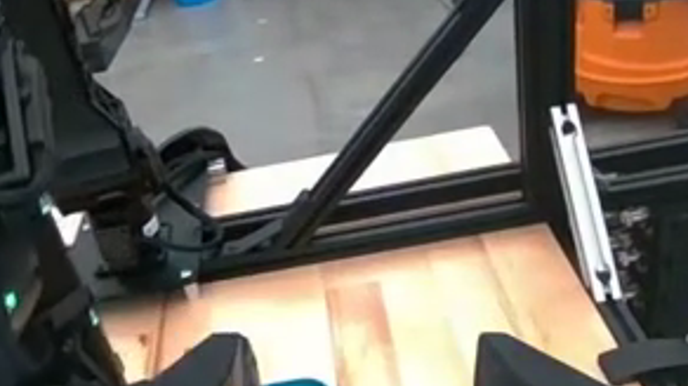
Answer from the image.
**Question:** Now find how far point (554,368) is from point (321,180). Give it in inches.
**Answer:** 22.2

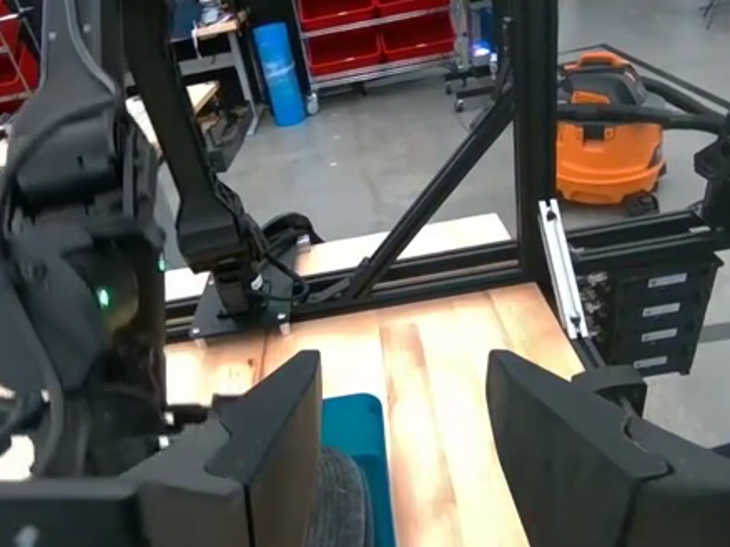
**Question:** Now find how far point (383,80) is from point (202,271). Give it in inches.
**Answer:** 182.5

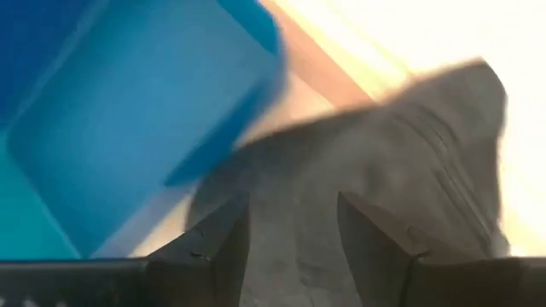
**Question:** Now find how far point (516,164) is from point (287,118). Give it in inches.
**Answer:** 5.6

